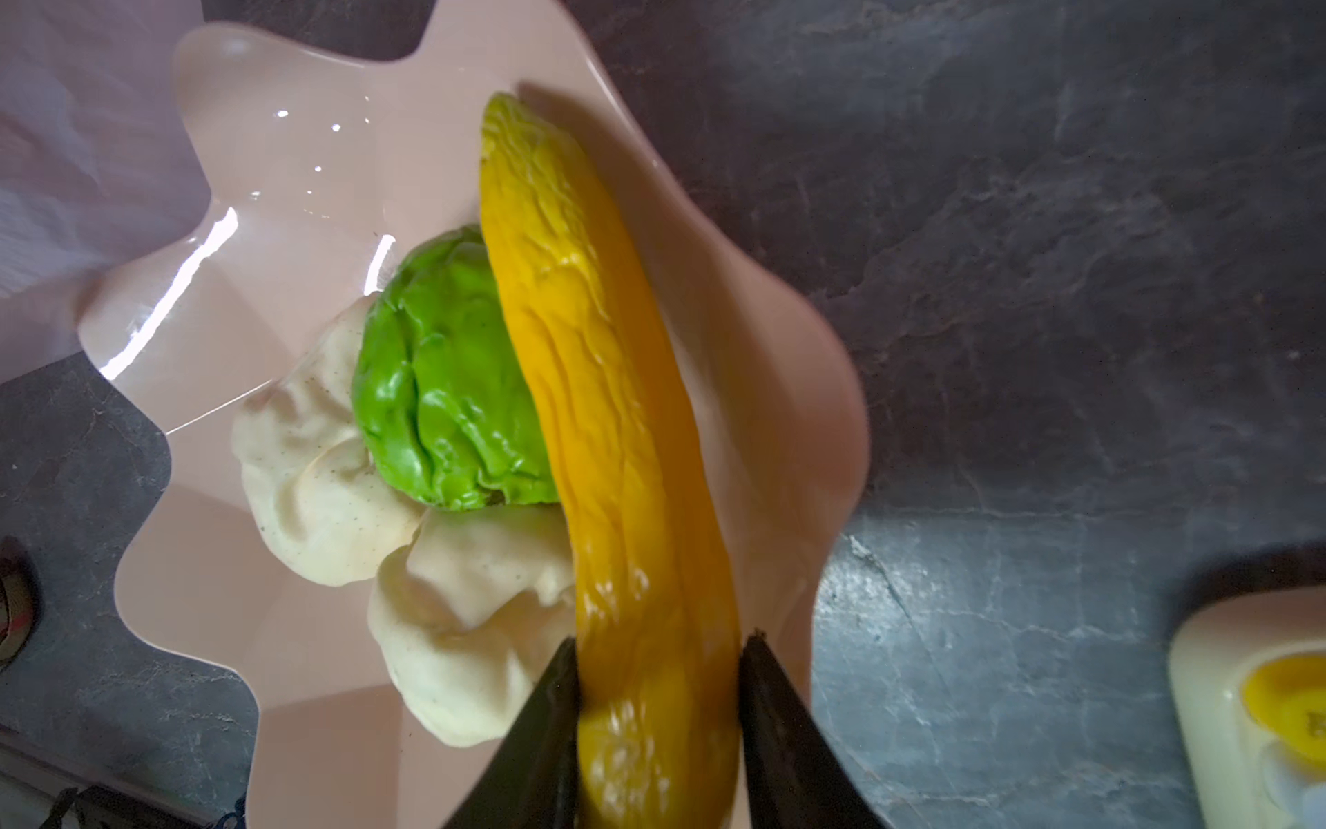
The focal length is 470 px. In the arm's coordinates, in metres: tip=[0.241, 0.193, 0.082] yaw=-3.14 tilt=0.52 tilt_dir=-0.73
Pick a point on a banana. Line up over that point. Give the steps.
Banana: pixel (596, 360)
Going straight down, the gripper lands at: (649, 669)
Offset right in the image ≈ -0.006 m
Offset up in the image ≈ 0.059 m
Image right, in the arm's axes = (cos(yaw), sin(yaw)) = (cos(-3.14), sin(-3.14)) = (-1.000, -0.002)
Image up, in the arm's axes = (-sin(yaw), cos(yaw)) = (0.002, -1.000)
Move = offset right × image right + offset up × image up = -0.006 × (-1.000, -0.002) + 0.059 × (0.002, -1.000) = (0.006, -0.059) m
Target = tip + move = (0.241, 0.193) + (0.006, -0.059) = (0.247, 0.134) m
Distance to move = √(0.006² + (-0.059)²) = 0.059 m
Already lined up (within 0.02 m)? 0.059 ≥ 0.02, so no
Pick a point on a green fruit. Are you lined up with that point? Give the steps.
Green fruit: pixel (444, 374)
Going straight down, the gripper lands at: (649, 669)
Offset right in the image ≈ -0.045 m
Offset up in the image ≈ 0.055 m
Image right, in the arm's axes = (cos(yaw), sin(yaw)) = (cos(-3.14), sin(-3.14)) = (-1.000, -0.002)
Image up, in the arm's axes = (-sin(yaw), cos(yaw)) = (0.002, -1.000)
Move = offset right × image right + offset up × image up = -0.045 × (-1.000, -0.002) + 0.055 × (0.002, -1.000) = (0.045, -0.055) m
Target = tip + move = (0.241, 0.193) + (0.045, -0.055) = (0.286, 0.138) m
Distance to move = √(0.045² + (-0.055)²) = 0.071 m
Lined up (within 0.02 m)? 0.071 ≥ 0.02, so no
